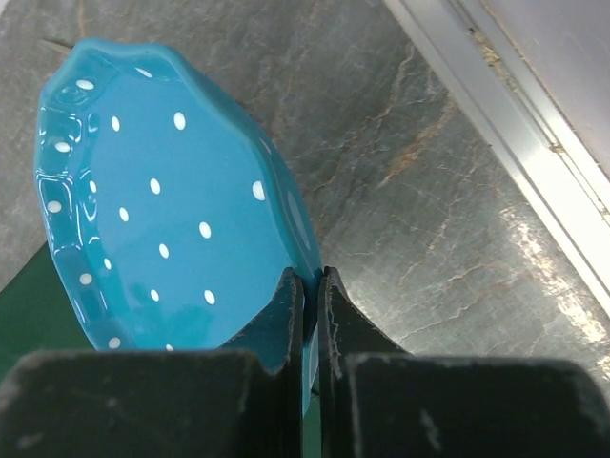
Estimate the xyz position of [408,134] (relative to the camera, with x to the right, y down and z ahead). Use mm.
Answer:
(67, -61, 263)

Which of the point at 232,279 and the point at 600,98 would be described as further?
the point at 600,98

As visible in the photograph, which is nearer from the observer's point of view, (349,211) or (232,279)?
(232,279)

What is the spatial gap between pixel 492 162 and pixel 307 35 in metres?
0.146

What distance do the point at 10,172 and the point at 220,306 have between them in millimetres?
363

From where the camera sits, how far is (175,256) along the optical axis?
0.200m

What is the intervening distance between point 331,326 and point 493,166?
0.200 m

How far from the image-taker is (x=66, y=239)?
0.803ft

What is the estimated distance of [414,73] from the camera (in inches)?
10.00

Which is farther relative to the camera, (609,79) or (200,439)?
(609,79)

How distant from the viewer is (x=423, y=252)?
276mm

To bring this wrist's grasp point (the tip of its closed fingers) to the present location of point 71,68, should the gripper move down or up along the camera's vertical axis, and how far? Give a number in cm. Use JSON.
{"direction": "up", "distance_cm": 8.7}

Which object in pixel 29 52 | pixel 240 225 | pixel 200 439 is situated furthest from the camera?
pixel 29 52

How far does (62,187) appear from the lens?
0.767ft

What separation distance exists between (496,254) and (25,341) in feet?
1.598

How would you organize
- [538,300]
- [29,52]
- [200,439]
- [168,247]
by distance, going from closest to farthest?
[200,439] → [168,247] → [538,300] → [29,52]

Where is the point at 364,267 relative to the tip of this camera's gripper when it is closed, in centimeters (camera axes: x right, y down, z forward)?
(4.0, 1.0, 14.5)

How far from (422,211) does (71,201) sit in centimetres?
21.4

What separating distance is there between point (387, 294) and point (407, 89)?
0.139 meters

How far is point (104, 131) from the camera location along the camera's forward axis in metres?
0.203

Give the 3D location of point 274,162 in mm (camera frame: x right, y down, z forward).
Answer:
(-10, -21, 133)

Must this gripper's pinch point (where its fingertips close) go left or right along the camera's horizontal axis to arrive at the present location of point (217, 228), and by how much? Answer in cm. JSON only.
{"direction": "left", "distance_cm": 4.0}

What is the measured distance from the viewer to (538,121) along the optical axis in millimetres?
234

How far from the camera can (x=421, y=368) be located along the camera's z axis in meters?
0.033

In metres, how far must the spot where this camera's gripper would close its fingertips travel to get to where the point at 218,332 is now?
0.073

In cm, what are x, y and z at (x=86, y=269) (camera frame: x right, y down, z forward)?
(-13.0, 2.4, 24.8)

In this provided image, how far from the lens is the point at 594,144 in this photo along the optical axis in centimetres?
22.8
